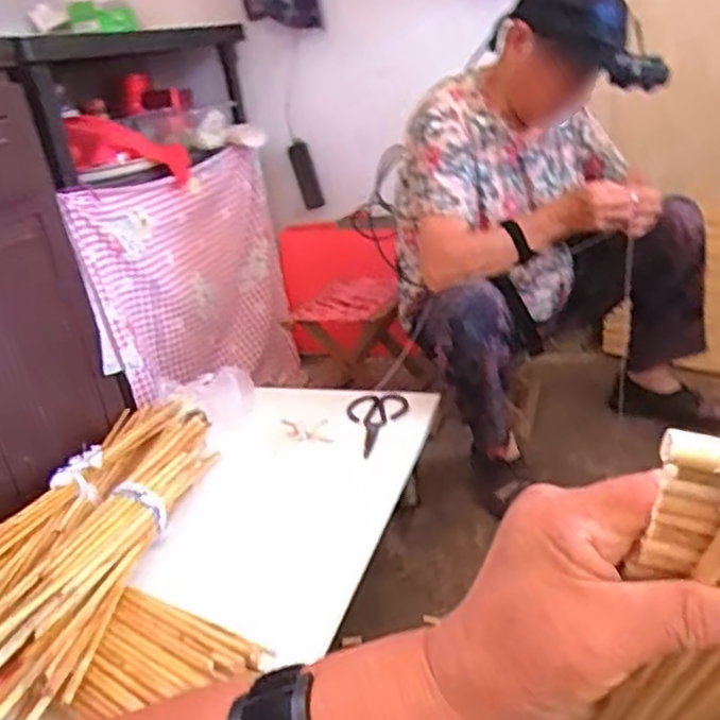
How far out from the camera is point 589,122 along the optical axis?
1274 mm

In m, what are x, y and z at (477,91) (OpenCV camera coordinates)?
(0.188, -0.430, 1.150)

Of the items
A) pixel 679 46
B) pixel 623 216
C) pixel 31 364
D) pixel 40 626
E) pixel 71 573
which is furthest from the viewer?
pixel 679 46

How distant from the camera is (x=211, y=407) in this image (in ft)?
3.98

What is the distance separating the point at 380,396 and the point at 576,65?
23.92 inches

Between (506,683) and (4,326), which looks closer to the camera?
(506,683)

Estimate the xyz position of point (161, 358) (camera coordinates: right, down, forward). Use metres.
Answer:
(-0.418, -0.003, 1.516)

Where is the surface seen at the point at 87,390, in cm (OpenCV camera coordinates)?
(-46.8, 5.2, 123.3)

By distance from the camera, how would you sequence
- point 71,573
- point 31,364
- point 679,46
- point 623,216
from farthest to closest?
point 679,46
point 31,364
point 623,216
point 71,573

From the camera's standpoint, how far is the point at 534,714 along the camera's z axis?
24.6cm

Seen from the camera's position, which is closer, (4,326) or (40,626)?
(40,626)

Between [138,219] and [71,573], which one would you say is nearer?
[71,573]

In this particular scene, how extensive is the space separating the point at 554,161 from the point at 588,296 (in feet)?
0.91

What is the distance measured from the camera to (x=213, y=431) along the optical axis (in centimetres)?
115.9

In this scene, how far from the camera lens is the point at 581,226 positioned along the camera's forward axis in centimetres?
106.9

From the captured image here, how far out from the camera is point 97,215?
4.099 feet

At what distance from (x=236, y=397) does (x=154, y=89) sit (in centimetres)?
90.5

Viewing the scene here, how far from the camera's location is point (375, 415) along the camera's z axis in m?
1.22

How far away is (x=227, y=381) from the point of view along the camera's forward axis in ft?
4.05

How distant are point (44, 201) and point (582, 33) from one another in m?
0.84

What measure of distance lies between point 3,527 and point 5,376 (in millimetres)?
314

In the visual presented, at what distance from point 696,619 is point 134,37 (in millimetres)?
1434

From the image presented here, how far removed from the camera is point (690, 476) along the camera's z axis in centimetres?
21.2
